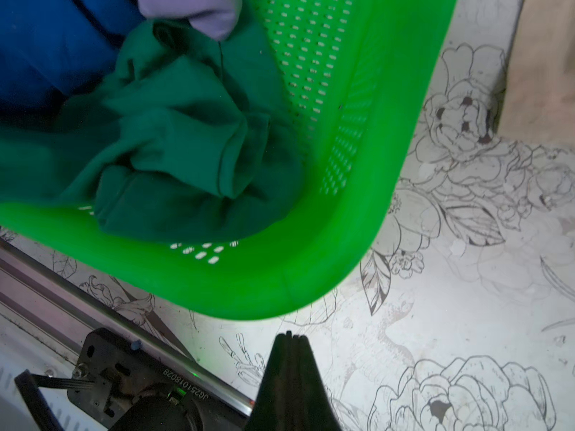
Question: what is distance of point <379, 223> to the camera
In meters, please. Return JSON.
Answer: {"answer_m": 0.095}

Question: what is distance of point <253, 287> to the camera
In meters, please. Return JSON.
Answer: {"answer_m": 0.106}

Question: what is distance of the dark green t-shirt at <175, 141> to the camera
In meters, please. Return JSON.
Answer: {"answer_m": 0.117}

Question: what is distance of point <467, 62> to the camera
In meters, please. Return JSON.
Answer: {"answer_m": 0.173}

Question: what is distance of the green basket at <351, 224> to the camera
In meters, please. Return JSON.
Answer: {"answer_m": 0.097}

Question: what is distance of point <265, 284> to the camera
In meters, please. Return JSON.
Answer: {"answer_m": 0.106}

